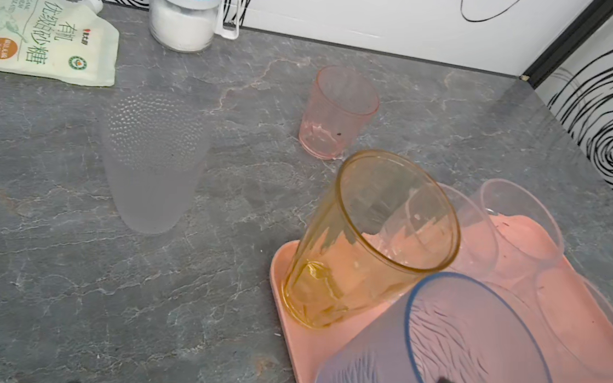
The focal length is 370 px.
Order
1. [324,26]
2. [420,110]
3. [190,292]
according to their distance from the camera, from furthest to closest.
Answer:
[324,26] → [420,110] → [190,292]

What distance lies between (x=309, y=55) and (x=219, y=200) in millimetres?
299

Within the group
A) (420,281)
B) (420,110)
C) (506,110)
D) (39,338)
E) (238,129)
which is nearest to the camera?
(420,281)

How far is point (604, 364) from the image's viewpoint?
0.429 metres

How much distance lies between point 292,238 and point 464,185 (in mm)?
276

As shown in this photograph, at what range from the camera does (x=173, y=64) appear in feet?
1.432

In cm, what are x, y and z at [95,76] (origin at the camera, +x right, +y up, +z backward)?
(-23.0, 11.6, -37.3)

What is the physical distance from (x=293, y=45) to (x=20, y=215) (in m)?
0.419

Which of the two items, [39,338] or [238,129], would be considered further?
[238,129]

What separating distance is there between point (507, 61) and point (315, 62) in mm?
460

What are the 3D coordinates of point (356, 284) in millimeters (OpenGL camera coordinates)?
(29, -53, -232)

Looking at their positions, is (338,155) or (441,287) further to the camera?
(338,155)

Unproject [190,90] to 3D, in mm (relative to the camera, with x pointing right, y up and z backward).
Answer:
(-140, 113, -425)

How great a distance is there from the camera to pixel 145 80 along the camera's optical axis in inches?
15.99

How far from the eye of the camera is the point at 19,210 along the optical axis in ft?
0.901

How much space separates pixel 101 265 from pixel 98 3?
0.319 m

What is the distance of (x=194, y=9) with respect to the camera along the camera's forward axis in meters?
0.415

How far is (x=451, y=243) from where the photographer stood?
9.32 inches

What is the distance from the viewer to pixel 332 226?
225 mm

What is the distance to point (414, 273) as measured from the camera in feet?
0.684

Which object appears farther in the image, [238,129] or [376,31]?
[376,31]

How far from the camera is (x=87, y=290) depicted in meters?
0.265

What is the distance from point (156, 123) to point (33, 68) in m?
0.208
